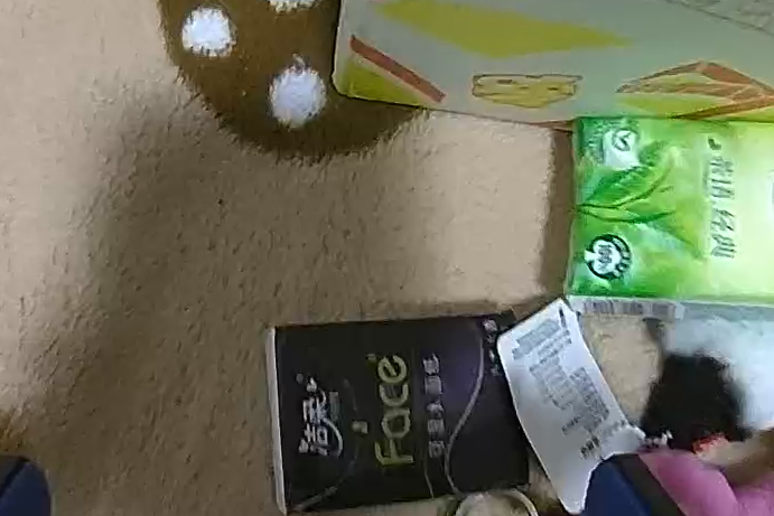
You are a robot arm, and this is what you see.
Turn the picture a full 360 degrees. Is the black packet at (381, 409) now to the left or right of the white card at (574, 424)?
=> left
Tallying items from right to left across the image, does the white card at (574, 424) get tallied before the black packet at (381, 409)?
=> yes
